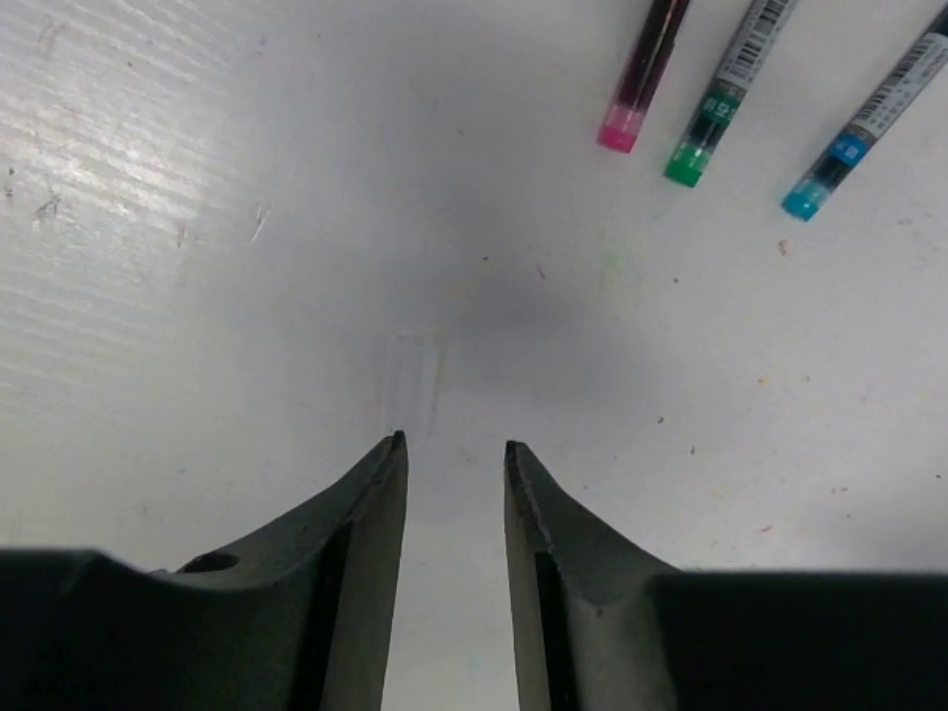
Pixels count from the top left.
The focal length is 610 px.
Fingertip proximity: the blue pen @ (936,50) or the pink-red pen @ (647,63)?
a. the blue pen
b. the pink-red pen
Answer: b. the pink-red pen
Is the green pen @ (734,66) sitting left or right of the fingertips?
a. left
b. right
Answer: b. right
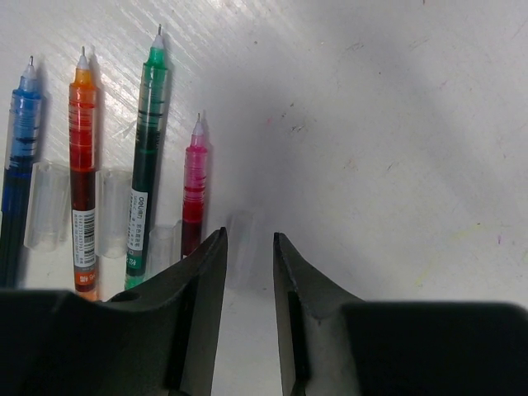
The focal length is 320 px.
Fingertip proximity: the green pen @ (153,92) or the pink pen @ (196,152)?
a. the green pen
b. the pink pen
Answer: b. the pink pen
